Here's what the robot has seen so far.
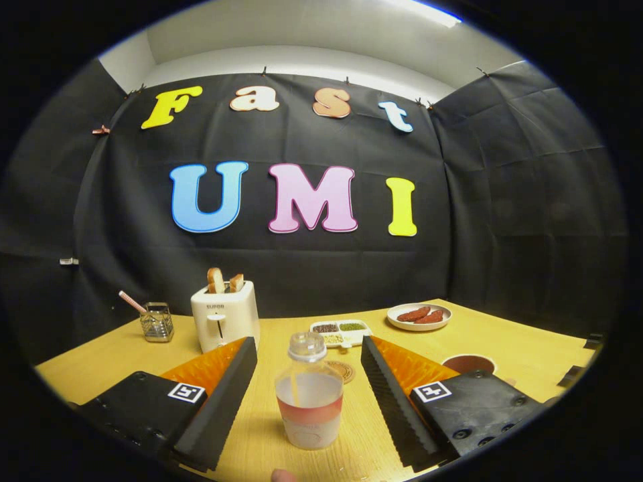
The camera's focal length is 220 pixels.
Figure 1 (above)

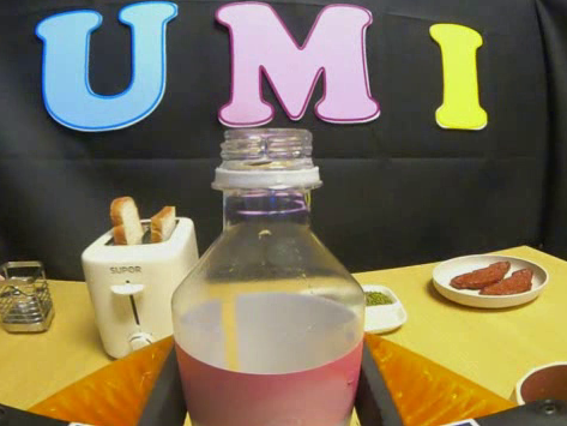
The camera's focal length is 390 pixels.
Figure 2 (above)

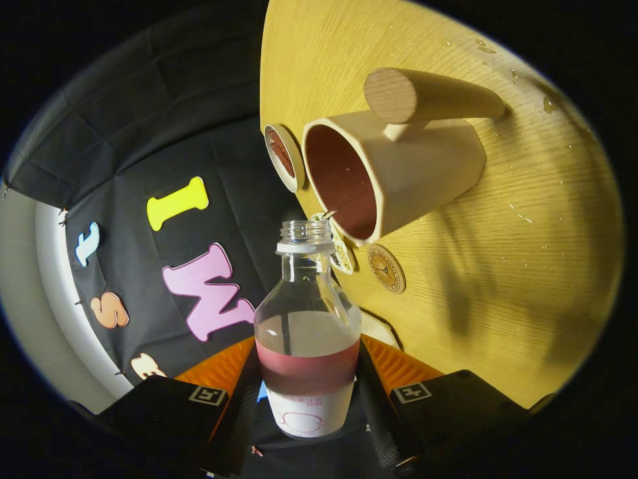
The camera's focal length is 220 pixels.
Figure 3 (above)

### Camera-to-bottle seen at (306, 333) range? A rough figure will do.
I'd estimate 10 cm.

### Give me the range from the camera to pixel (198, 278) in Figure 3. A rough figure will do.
67 cm or so.

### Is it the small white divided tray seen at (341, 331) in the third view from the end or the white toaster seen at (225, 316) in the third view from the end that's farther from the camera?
Looks like the small white divided tray.

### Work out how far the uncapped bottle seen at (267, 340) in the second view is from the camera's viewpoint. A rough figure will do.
The camera is 10 cm from the uncapped bottle seen at (267, 340) in the second view.

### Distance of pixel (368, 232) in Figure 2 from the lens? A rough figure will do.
81 cm, roughly.

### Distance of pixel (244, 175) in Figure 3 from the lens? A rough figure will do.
I'd estimate 76 cm.

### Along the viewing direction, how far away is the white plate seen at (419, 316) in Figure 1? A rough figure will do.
Roughly 55 cm.

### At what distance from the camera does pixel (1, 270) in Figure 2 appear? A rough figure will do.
48 cm.

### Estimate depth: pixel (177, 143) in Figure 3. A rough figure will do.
Pixel (177, 143) in Figure 3 sits about 74 cm away.

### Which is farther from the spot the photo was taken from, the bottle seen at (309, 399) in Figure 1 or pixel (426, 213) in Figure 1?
pixel (426, 213) in Figure 1

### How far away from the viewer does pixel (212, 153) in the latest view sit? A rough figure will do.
Maybe 75 cm.

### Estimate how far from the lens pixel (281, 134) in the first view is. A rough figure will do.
It's 78 cm away.

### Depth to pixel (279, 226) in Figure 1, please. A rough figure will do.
Depth: 74 cm.

